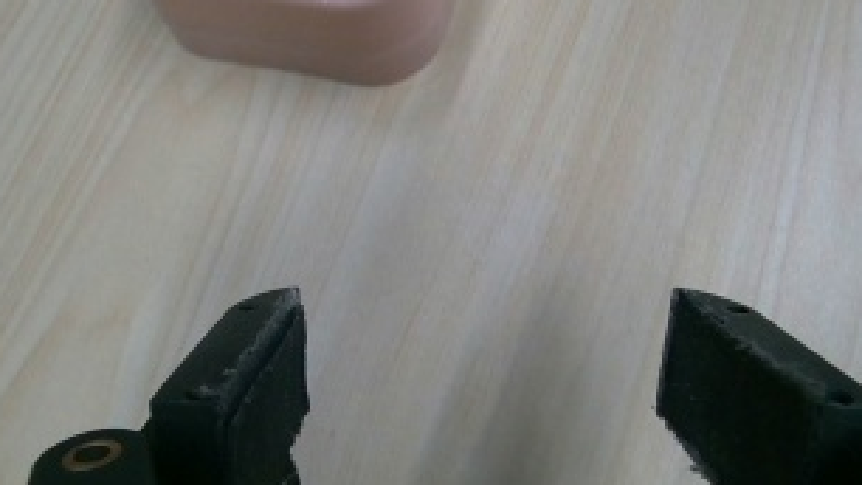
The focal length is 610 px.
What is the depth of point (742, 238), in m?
0.155
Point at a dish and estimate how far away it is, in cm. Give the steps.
Location: (300, 21)
Endpoints: (164, 19), (449, 19)
Size in the image = 449 - 164 = 285 px
Real size ≈ 7.8 cm
Depth = focal length × real size / size in the image = 610 × 7.8 / 285 = 16.7 cm
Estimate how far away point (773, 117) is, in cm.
16.0
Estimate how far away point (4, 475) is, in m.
0.162
